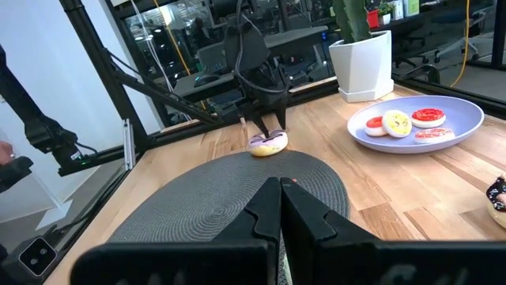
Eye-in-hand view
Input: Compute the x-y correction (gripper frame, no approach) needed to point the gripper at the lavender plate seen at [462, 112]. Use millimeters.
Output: right 321mm / down 41mm
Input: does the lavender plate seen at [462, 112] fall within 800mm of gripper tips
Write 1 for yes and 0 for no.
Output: 1
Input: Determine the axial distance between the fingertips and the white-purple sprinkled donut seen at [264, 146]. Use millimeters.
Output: approximately 362mm
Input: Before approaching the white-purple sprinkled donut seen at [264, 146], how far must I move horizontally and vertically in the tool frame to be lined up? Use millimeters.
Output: right 2mm / down 123mm
